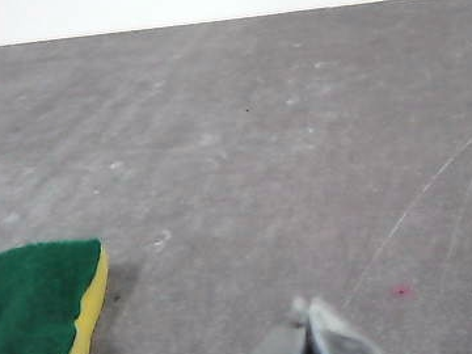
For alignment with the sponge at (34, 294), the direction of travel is left.
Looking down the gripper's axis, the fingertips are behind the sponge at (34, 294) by 14.1 centimetres.
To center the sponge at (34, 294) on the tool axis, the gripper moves 13.5 centimetres to the left and 7.5 centimetres down.
